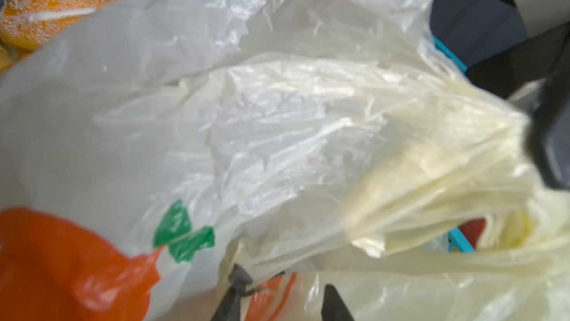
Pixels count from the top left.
Query: Distance between end-effector fingertips and the plastic bag at pixel (226, 124)?
Result: Approximately 6.2 cm.
